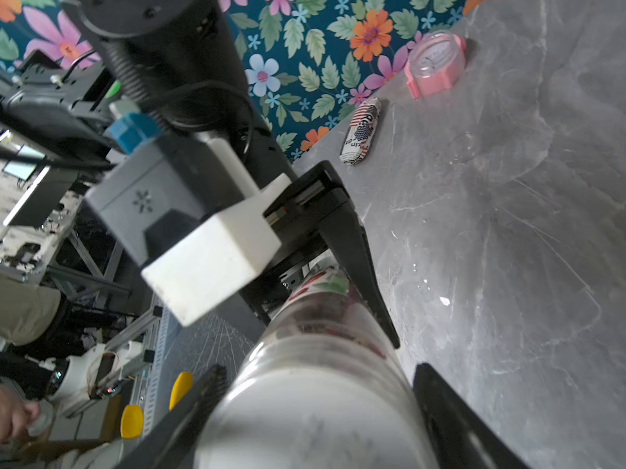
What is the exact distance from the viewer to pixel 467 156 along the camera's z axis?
16.55 inches

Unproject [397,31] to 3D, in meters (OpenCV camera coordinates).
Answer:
(0.197, -0.445, 0.607)

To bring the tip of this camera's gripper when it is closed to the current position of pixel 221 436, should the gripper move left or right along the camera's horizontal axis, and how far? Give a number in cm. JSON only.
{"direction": "left", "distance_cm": 2.4}

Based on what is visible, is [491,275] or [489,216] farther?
[489,216]

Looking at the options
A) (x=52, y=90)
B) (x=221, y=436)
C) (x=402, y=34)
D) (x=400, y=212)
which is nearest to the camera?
(x=221, y=436)

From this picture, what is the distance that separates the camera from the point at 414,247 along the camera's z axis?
411 mm

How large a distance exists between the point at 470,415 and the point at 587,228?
0.357 metres

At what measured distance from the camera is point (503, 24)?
49.0 cm

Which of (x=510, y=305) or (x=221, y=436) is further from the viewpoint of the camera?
(x=510, y=305)

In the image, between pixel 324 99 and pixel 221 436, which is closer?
pixel 221 436

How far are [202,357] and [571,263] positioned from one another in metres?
0.661

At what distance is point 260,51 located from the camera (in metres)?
0.587

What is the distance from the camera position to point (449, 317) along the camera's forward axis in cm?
34.2

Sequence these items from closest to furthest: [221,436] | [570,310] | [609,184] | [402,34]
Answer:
1. [221,436]
2. [570,310]
3. [609,184]
4. [402,34]

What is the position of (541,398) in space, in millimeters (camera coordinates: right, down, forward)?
(226, 153, 265)

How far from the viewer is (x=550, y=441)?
25.1 cm

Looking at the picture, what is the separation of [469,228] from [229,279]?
0.384m

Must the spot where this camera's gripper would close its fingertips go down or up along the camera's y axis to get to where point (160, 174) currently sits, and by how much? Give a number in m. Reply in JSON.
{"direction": "up", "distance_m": 0.065}

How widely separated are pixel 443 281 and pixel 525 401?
0.141 m

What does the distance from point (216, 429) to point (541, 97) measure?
54.1cm

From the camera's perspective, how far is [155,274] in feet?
0.257

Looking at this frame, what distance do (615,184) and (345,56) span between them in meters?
0.545

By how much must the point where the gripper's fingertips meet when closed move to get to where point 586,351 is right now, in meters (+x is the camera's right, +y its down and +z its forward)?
(0.266, 0.058, 0.164)

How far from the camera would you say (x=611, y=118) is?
0.326m

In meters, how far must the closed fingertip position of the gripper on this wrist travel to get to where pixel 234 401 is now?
0.034

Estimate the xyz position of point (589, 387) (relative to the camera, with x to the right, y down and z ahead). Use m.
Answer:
(0.258, 0.134, 0.250)

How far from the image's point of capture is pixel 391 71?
0.667m
